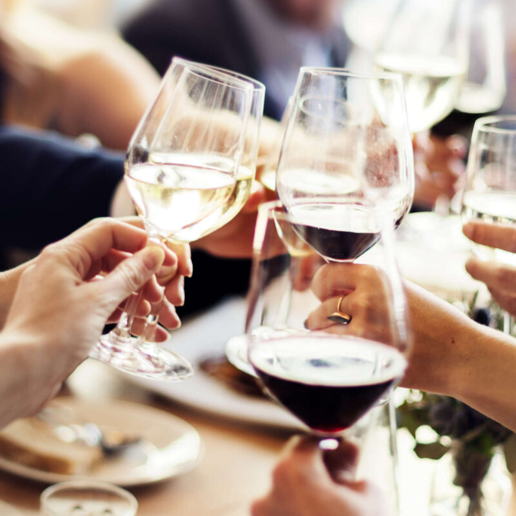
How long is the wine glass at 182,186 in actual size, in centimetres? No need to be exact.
21 cm
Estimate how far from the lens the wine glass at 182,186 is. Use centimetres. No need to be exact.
73 cm
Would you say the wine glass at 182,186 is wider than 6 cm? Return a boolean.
true
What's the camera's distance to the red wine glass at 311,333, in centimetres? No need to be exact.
62 cm
